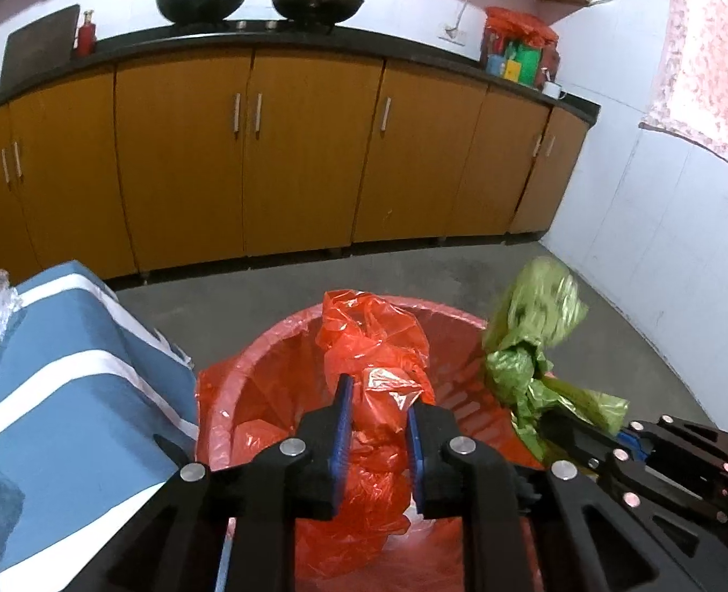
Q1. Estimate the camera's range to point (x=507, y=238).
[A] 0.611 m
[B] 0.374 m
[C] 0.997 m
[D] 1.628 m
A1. [D] 1.628 m

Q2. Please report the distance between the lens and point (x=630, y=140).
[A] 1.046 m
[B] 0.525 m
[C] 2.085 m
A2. [A] 1.046 m

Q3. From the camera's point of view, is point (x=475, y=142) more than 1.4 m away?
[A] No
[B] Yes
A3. [A] No

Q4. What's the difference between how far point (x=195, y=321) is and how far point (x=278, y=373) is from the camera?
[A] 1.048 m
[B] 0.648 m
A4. [B] 0.648 m

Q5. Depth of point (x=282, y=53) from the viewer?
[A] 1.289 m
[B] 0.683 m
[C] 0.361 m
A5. [B] 0.683 m

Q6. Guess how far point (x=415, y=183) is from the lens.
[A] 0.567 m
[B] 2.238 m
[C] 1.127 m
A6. [C] 1.127 m

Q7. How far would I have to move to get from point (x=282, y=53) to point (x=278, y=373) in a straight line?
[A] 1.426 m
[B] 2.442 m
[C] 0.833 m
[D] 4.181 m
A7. [C] 0.833 m

